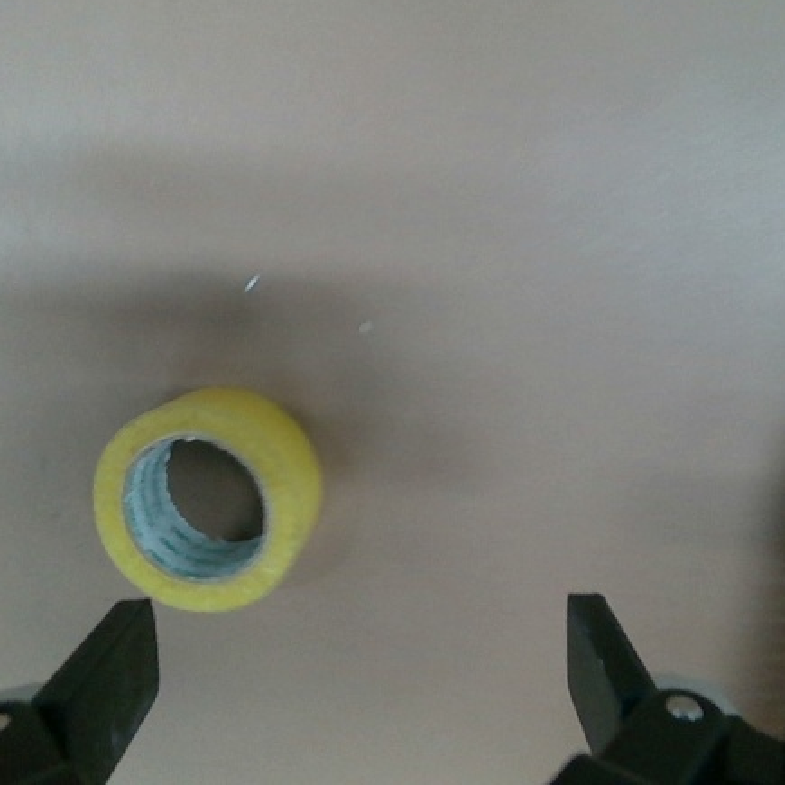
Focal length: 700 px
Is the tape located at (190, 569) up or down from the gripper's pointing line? Down
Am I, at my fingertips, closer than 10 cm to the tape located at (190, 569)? Nope
